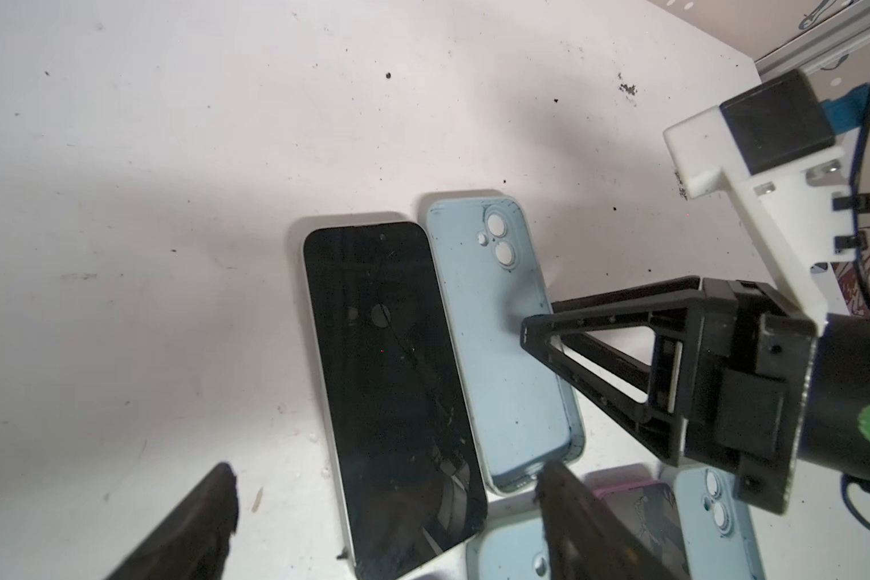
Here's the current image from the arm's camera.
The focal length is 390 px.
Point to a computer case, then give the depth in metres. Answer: no computer case visible
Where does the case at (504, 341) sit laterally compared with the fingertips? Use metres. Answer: right by 0.072 m
